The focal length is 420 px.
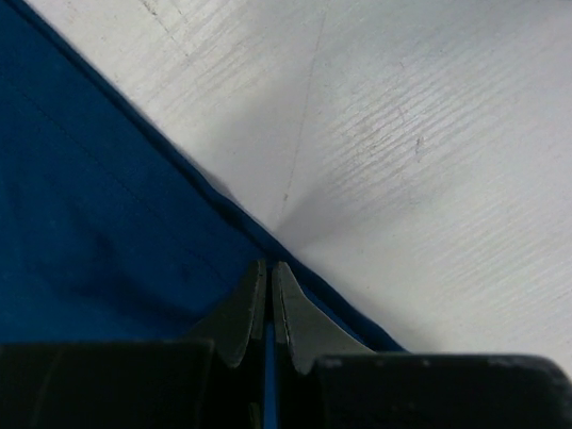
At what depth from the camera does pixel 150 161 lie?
0.144 metres

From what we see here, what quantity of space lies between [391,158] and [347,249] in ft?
0.124

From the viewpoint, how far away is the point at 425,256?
0.160 meters

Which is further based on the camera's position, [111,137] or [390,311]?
[390,311]

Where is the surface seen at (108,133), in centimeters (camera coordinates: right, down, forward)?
(-6.0, -2.7, 14.0)

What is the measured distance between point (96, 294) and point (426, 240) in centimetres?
13.1

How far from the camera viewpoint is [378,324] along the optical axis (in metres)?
0.173

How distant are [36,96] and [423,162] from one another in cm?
13.1

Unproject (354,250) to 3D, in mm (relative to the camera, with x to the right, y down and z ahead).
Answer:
(26, 14, 159)

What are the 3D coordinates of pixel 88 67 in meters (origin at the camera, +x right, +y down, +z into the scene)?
(-0.063, -0.047, 0.131)

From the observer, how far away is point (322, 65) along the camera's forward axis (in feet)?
0.433

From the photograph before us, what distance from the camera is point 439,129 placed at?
140mm

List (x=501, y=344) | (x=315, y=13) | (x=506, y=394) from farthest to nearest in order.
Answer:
(x=501, y=344)
(x=315, y=13)
(x=506, y=394)

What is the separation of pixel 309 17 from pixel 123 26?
57mm

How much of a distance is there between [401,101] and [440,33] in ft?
0.074

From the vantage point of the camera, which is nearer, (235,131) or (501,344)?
(235,131)

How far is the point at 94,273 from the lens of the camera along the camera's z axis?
162 millimetres

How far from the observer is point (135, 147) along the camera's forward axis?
0.142 metres

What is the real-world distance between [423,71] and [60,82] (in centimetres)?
11.6

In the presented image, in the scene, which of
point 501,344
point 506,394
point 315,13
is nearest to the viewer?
point 506,394

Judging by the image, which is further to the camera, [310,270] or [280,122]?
[310,270]

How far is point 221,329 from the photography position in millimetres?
85

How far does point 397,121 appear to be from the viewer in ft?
0.457
